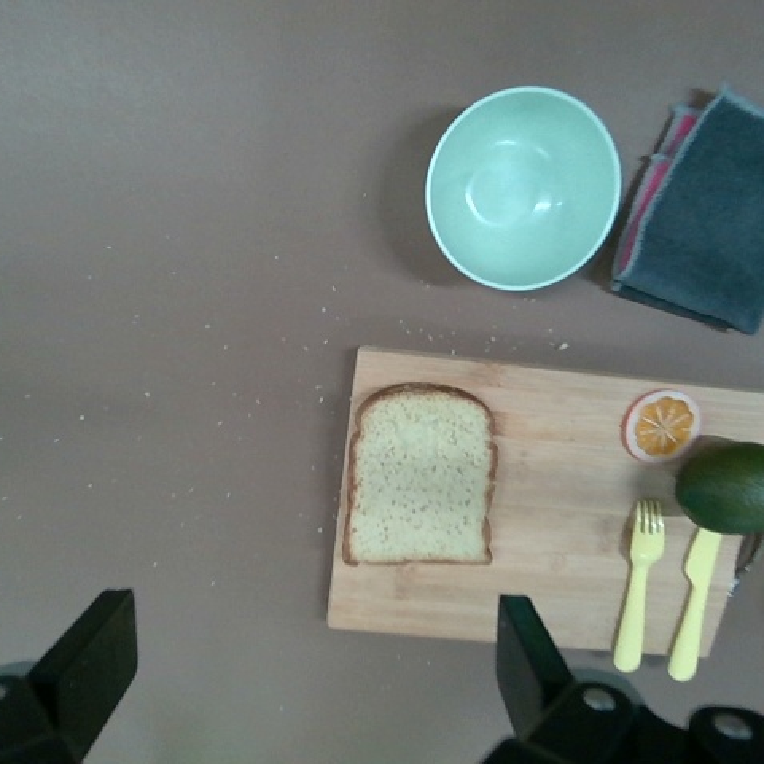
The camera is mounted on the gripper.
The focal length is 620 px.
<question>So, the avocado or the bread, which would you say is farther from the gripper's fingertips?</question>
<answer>avocado</answer>
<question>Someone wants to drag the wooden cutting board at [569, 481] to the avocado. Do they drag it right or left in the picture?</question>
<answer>right</answer>
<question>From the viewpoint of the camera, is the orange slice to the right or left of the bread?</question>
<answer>right</answer>
